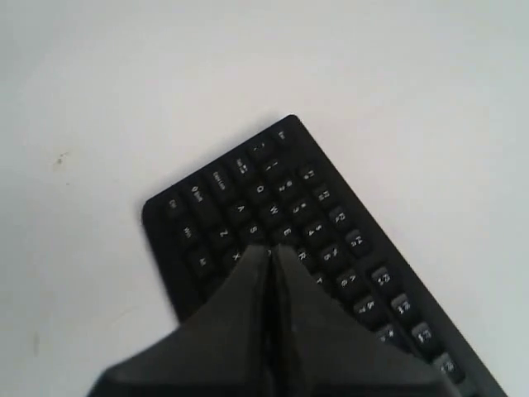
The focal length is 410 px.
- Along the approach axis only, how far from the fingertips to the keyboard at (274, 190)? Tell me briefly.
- 6.8 inches forward.
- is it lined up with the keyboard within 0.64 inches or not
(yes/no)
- no
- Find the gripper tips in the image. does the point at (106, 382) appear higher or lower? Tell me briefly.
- In the image, the point at (106, 382) appears lower than the gripper tips.
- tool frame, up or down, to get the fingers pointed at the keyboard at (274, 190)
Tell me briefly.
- Move the gripper down.
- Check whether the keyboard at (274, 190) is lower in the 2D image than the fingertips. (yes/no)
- No.
